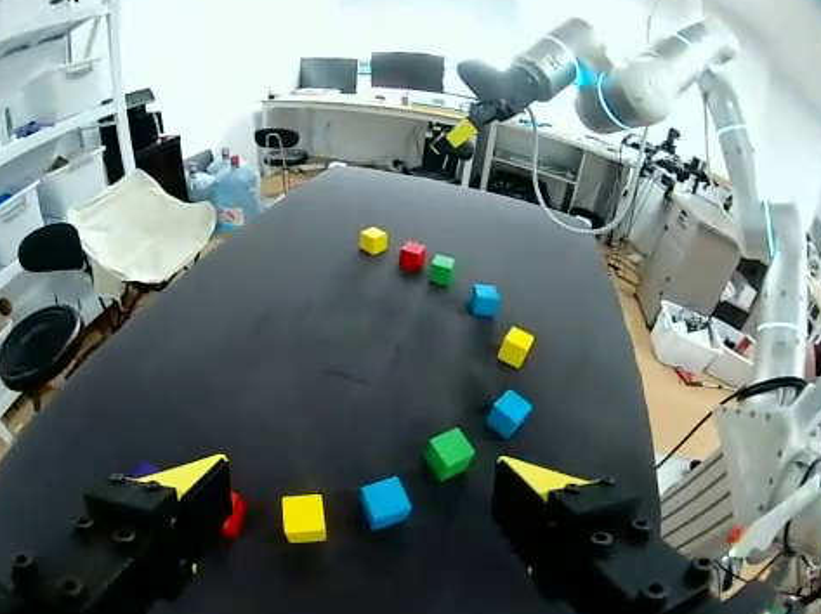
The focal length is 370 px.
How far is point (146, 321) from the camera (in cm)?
43.1
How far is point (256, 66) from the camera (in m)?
2.33
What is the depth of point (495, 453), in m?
0.32
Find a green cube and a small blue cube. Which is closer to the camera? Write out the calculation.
Green cube: pixel (450, 451), depth ≈ 28.7 cm
Small blue cube: pixel (384, 498), depth ≈ 25.5 cm
Comparison: 25.5 < 28.7
Closer: small blue cube
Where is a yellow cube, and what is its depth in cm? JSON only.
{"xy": [302, 512], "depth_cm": 24.3}
